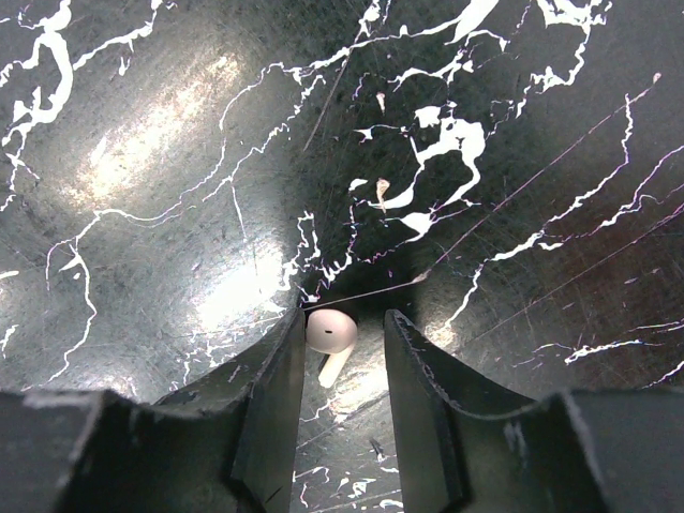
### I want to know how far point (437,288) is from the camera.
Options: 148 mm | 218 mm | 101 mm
148 mm

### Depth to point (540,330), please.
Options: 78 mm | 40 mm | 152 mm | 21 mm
152 mm

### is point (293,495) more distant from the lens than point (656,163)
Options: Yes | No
Yes

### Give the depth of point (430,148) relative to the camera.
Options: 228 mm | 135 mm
135 mm

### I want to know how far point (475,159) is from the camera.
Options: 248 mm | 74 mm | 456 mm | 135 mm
135 mm

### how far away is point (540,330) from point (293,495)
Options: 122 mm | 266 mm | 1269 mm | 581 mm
122 mm

